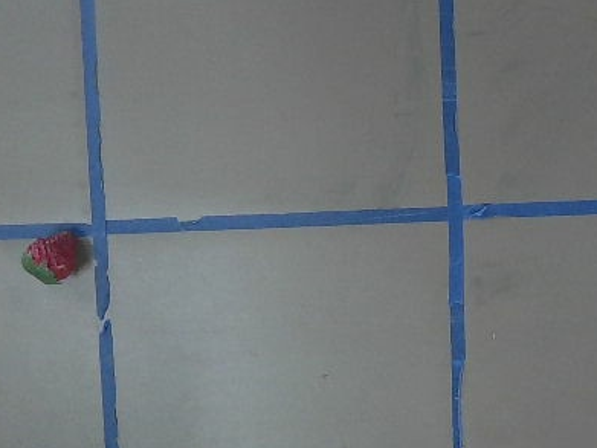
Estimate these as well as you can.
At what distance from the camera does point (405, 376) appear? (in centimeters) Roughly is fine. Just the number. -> 48
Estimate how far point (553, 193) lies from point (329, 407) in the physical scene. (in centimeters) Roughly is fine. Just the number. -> 21
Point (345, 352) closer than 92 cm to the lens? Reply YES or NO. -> YES
